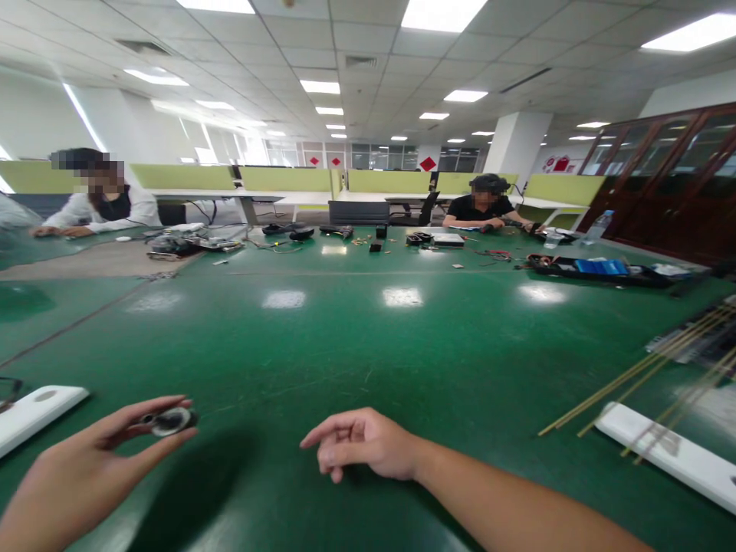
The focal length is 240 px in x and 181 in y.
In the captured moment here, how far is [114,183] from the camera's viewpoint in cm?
138.1

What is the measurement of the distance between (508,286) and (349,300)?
1.758ft

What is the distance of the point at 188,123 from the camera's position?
6495mm

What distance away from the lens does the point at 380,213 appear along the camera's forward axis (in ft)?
6.043

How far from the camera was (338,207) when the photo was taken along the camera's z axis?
1736 mm

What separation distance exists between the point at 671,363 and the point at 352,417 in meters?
0.668

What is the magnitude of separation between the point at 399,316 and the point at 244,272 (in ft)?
2.023

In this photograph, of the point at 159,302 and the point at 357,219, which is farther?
the point at 357,219

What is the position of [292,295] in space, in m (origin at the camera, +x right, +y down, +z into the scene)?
(-0.223, 0.077, 0.720)

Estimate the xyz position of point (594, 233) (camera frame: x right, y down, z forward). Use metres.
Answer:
(1.251, -0.312, 1.256)

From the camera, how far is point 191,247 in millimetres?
1036

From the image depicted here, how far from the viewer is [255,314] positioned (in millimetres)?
627

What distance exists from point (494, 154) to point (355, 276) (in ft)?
21.319

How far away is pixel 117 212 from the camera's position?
1.543 meters

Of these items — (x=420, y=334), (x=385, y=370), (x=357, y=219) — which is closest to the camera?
(x=385, y=370)

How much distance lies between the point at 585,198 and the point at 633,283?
3029mm

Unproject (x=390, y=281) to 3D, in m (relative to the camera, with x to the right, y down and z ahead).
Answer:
(0.078, 0.028, 0.807)

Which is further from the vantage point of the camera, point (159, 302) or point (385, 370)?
point (159, 302)

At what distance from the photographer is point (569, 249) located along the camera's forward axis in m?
1.212

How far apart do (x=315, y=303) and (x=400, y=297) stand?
245 millimetres

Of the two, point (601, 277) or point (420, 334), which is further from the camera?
point (601, 277)

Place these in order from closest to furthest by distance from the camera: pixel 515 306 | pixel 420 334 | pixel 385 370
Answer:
pixel 385 370, pixel 420 334, pixel 515 306

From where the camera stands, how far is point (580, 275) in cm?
83.9
